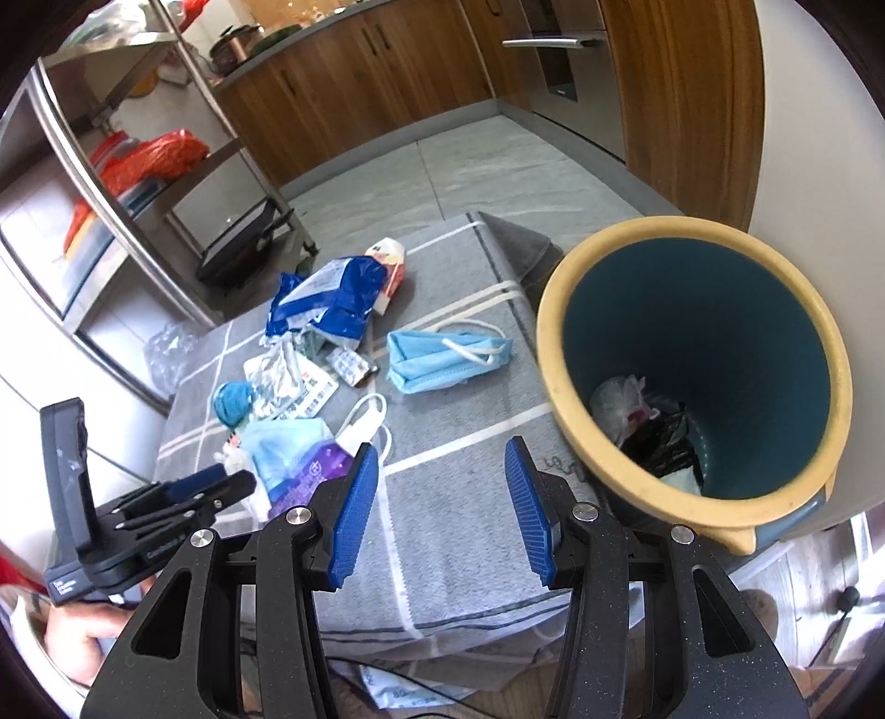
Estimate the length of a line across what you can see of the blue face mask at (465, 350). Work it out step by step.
Physical size ~ 8.9 cm
Opposite edges: (390, 364), (511, 343)
Size in the image = sqrt((511 - 390)**2 + (364 - 343)**2) = 123 px
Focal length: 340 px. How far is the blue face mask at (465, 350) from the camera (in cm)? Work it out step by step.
Depth = focal length * physical size / size in the image = 340 * 8.9 / 123 = 24.6 cm
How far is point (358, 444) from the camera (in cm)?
23.2
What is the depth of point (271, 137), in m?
1.208
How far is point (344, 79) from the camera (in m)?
1.065
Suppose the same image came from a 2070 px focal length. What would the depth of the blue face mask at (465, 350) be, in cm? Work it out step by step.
Depth = focal length * physical size / size in the image = 2070 * 8.9 / 123 = 149.8 cm
